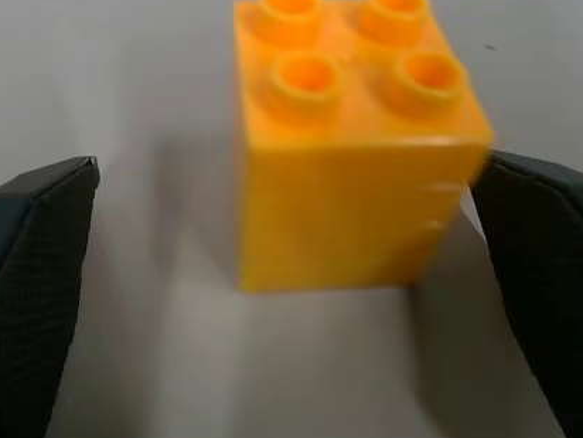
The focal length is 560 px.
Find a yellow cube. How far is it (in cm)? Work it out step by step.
Location: (367, 131)
Edge pixels: (243, 137), (491, 132)
Apparent size = √((491 - 243)² + (137 - 132)²) = 248 px
Real size ≈ 3.2 cm
Distance from the camera = focal length · real size / apparent size = 560 · 3.2 / 248 = 7.2 cm
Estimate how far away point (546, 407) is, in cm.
8.0
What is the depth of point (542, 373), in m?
0.074
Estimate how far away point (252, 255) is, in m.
0.082
